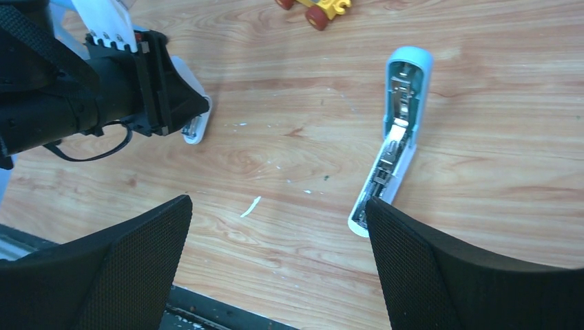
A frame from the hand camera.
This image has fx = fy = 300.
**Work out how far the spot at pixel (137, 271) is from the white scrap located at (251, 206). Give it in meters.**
0.248 meters or so.

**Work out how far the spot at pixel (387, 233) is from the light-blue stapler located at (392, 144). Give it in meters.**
0.156 meters or so.

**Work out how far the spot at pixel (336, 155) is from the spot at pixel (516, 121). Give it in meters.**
0.163 meters or so.

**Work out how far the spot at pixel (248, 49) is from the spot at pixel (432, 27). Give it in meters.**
0.227 meters or so.

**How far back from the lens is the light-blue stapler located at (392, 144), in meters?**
About 0.257 meters from the camera.

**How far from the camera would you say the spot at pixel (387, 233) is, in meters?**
Maybe 0.117 meters.

